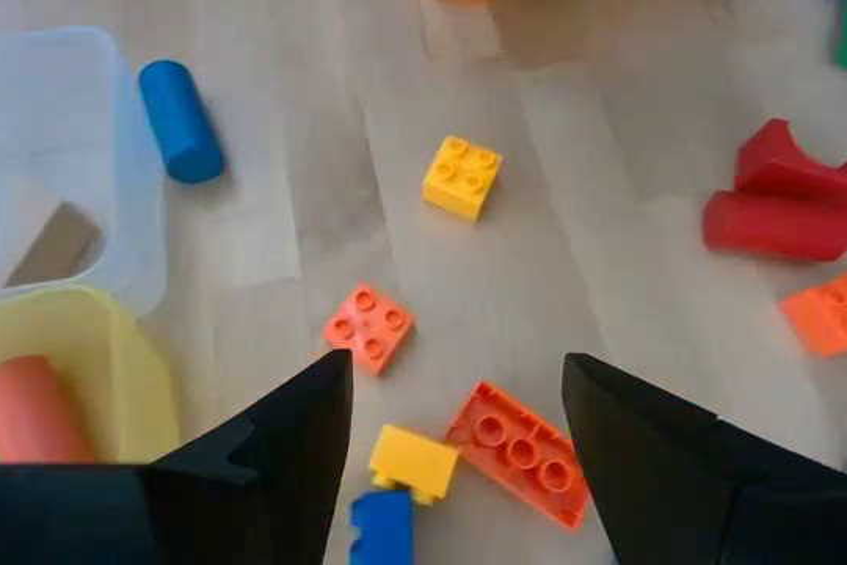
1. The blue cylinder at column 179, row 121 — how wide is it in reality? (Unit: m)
0.030 metres
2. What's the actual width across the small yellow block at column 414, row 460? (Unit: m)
0.020 metres
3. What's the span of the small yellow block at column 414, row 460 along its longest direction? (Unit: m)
0.032 metres
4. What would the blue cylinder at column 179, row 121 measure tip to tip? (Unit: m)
0.069 metres
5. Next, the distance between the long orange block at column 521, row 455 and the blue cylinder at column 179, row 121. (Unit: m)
0.232 metres
